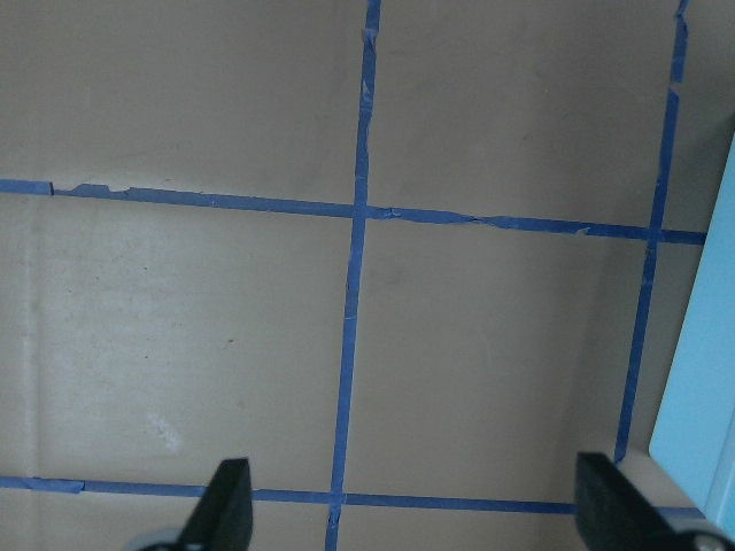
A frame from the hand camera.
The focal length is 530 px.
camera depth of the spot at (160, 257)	41 cm.
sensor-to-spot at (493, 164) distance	41 cm.
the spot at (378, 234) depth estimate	42 cm.
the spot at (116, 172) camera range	40 cm.
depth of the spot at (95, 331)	42 cm.
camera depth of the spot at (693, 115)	42 cm.
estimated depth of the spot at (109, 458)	44 cm.
